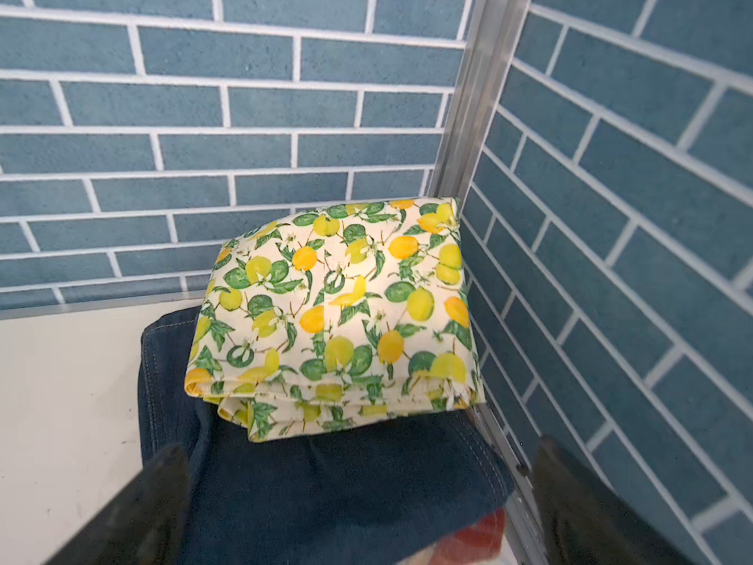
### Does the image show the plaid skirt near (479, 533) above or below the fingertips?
below

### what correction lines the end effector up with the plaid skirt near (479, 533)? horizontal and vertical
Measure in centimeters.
right: 8.7 cm, down: 19.7 cm

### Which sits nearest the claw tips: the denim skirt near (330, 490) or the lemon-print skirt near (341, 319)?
the denim skirt

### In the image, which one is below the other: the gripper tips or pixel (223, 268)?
the gripper tips

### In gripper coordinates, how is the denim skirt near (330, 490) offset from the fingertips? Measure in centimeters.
left: 1.2 cm, down: 14.8 cm, forward: 8.4 cm

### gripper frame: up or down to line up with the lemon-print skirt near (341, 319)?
down

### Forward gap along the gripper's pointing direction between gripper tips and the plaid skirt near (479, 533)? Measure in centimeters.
8.6 cm

